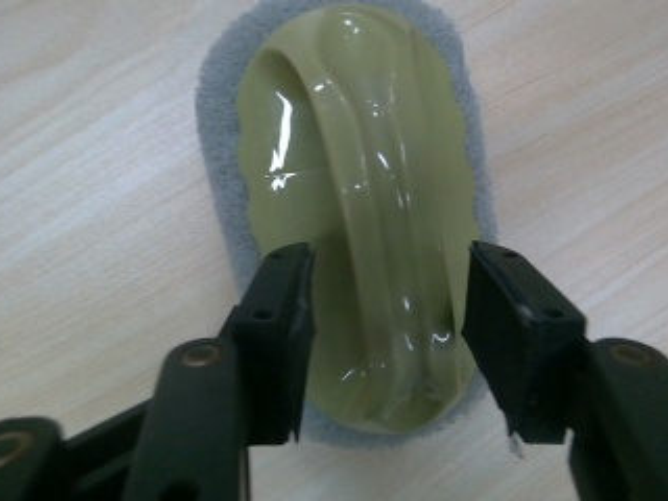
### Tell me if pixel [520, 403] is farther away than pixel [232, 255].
No

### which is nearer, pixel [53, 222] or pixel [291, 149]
pixel [291, 149]

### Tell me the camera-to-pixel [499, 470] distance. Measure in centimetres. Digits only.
17.5

